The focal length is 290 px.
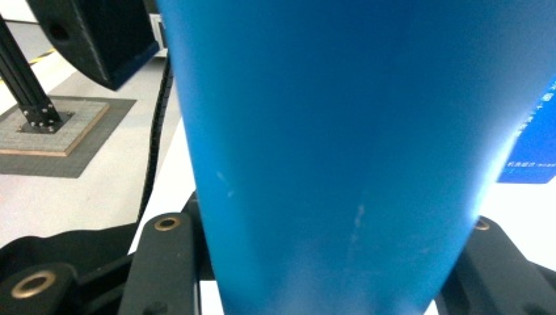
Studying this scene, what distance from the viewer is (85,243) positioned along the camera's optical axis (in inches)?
12.77

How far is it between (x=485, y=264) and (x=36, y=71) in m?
2.396

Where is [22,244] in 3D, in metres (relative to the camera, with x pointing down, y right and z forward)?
(0.095, -0.277, 0.308)

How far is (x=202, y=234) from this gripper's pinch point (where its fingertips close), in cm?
4.6

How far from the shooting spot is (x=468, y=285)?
2.47 inches

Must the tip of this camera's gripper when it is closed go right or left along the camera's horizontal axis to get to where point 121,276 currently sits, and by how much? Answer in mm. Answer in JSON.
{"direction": "left", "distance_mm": 48}

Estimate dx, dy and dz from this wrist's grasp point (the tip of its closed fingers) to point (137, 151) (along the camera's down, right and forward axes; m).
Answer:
(-0.032, -0.642, 1.169)

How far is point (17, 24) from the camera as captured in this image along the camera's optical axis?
2.407 m

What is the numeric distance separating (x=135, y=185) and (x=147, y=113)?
0.528m

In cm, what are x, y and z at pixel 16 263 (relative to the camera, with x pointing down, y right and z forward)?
(10.8, -26.5, 28.8)

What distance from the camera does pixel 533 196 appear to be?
0.270 meters

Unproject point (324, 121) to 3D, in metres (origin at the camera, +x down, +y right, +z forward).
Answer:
(-0.005, 0.006, 0.039)

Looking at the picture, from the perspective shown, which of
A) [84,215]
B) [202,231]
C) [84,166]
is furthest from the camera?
[84,166]

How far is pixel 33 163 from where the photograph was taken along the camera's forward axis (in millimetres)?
1194

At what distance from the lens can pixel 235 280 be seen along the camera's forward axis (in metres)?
0.066

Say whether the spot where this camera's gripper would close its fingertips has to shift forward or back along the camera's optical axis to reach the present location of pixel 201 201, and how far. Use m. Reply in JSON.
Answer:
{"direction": "back", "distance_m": 0.053}

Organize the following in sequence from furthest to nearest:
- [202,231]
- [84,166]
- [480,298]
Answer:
1. [84,166]
2. [202,231]
3. [480,298]

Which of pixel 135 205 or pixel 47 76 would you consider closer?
pixel 135 205

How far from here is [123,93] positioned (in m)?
1.652

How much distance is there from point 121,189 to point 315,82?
124.7 centimetres

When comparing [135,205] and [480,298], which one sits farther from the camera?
[135,205]

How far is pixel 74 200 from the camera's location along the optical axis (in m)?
1.063

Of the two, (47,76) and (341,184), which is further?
(47,76)

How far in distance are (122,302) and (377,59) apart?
0.200ft

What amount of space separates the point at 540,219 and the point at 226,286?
302mm

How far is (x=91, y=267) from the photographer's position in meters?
0.301

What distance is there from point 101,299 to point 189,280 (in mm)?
22
